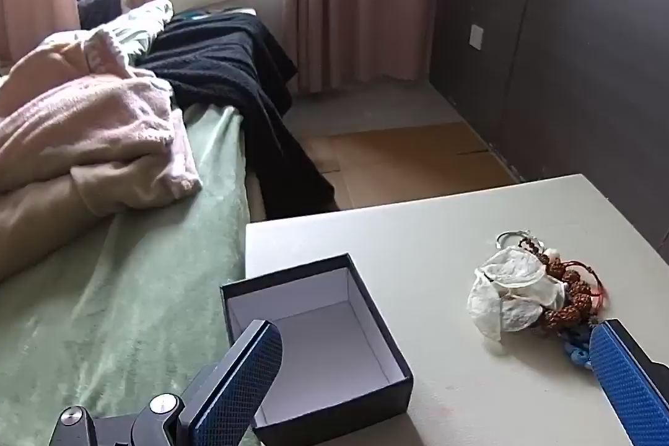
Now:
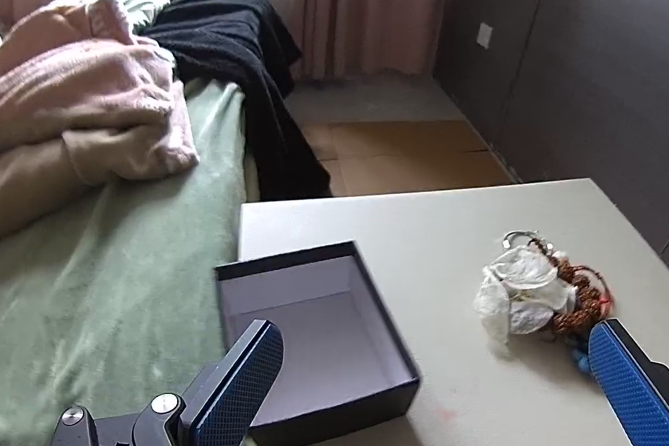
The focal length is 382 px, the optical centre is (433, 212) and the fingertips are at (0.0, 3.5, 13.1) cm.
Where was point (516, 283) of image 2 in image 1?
[506, 282]
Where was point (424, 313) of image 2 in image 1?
[419, 316]
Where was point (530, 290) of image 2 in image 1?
[520, 288]
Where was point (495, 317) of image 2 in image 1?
[487, 316]
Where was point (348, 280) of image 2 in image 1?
[346, 290]
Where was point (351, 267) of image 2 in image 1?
[348, 278]
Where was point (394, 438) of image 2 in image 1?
[394, 435]
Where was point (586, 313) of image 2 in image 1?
[576, 307]
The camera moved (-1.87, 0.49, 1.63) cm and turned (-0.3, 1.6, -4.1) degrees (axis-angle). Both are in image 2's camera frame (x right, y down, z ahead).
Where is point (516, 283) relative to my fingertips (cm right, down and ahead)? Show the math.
In image 1: (506, 282)
Lens distortion: small
Without the rotation = (506, 282) rotated by (0.3, -1.6, 4.1) degrees = (490, 284)
Parallax in x = 490 - 516 = -26 px
Pixels from centre = 490 - 433 = 57 px
Depth = (focal length × move right - pixels from centre × move ahead) / parallax = (382 × (-1.87) - 57 × 1.63) / (-26) = (-714.34 - 92.91) / (-26) = -807.25 / (-26) = 31.0 cm
Right of the camera ≈ 6.9 cm
Down from the camera ≈ 5.9 cm
From the fingertips = (right, down, depth) - fingertips = (6.9, 5.9, 31.0) - (0.0, 3.5, 13.1) = (6.9, 2.4, 17.9) cm
If I closed now, would that point be between the fingertips? no
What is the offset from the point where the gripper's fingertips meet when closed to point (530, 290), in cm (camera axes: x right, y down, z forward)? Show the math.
In image 1: (520, 288)
Lens distortion: small
Without the rotation = (520, 288) rotated by (0.3, -1.6, 4.1) degrees = (503, 291)
Parallax in x = 503 - 530 = -27 px
Pixels from centre = 503 - 433 = 70 px
Depth = (focal length × move right - pixels from centre × move ahead) / parallax = (382 × (-1.87) - 70 × 1.63) / (-27) = (-714.34 - 114.1) / (-27) = -828.44 / (-27) = 30.7 cm
Right of the camera ≈ 8.1 cm
Down from the camera ≈ 6.5 cm
From the fingertips = (right, down, depth) - fingertips = (8.1, 6.5, 30.7) - (0.0, 3.5, 13.1) = (8.1, 3.0, 17.6) cm
If I closed now, would that point be between the fingertips? no
